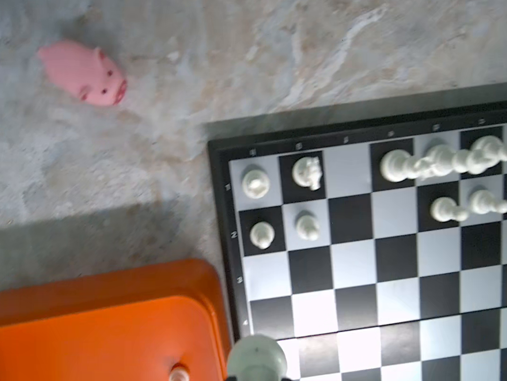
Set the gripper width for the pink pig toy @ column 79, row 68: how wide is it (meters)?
Somewhere near 0.030 meters.
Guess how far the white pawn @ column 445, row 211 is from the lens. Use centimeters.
Maybe 22.0 centimeters.
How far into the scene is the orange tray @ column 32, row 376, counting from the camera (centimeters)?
It's roughly 25.2 centimeters from the lens.
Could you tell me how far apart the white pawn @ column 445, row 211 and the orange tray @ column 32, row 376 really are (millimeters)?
Close to 332 millimeters.
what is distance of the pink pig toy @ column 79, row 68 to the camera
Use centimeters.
19.6 centimeters or so.
